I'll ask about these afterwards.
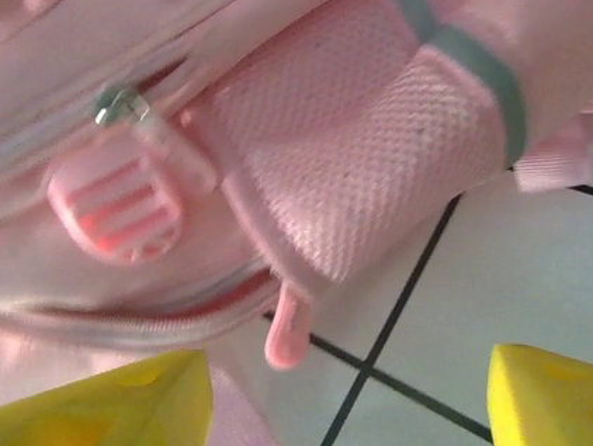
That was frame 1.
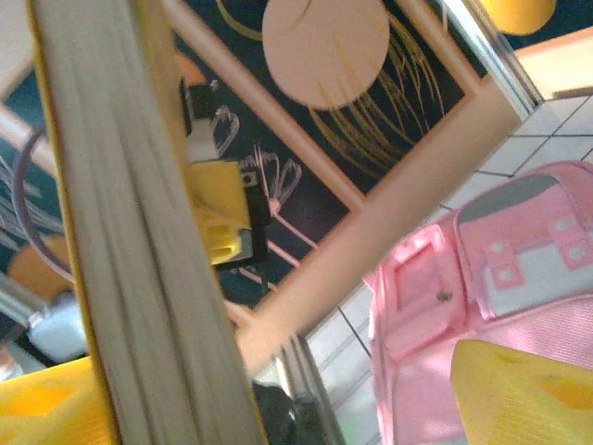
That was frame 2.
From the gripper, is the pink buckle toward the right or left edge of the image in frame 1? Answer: left
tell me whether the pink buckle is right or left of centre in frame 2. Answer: right
